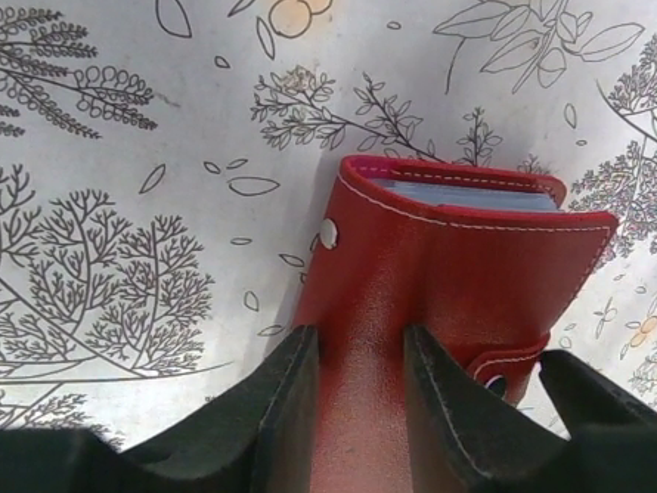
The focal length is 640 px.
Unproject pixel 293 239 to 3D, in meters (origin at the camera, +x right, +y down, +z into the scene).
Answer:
(-0.008, -0.002, 0.150)

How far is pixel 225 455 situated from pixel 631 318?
0.214m

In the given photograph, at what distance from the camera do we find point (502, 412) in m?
0.088

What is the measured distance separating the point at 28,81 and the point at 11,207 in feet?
0.079

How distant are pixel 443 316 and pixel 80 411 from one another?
88 mm

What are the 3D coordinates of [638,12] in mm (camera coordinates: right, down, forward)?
(78, -59, 154)

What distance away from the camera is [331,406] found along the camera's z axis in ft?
0.515

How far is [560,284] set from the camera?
0.514 ft

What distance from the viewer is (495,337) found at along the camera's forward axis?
15.9 centimetres

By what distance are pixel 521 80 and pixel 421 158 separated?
0.031 m

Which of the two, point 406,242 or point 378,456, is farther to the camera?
point 378,456

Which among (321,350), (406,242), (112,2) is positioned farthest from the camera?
(321,350)

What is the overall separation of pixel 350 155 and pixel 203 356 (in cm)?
6.2

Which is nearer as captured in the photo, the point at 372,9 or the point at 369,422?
the point at 372,9

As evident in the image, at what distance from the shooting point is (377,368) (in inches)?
5.96

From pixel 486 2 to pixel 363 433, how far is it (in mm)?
107

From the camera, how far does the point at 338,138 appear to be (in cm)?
13.9

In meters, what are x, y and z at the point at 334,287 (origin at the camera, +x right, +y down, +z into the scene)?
(0.002, 0.009, 0.144)

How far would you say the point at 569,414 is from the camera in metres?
0.170

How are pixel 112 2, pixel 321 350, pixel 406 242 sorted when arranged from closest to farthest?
pixel 112 2
pixel 406 242
pixel 321 350

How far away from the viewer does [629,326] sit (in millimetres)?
243

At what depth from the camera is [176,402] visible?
0.538 ft

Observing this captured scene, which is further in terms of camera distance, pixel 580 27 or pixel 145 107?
pixel 580 27
